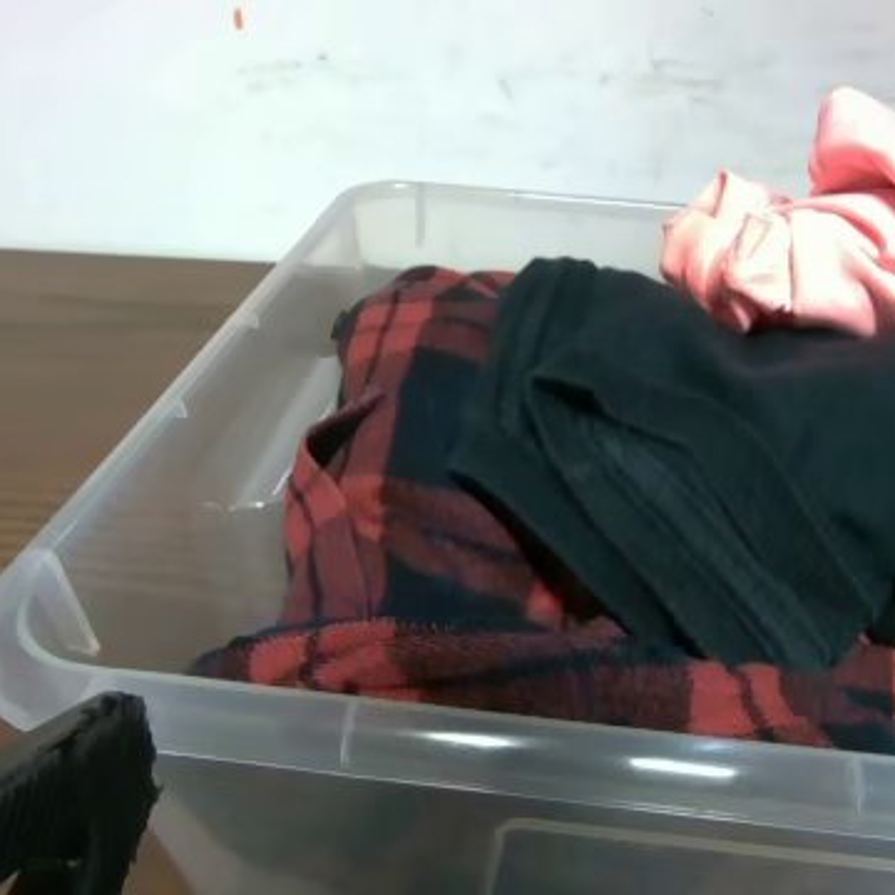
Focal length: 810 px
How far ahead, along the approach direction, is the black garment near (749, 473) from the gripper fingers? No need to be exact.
9 centimeters
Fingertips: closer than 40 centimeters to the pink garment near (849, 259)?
yep
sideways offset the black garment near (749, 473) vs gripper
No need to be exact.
5 centimeters right
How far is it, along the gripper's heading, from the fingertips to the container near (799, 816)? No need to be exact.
2 centimeters
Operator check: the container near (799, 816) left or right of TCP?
right
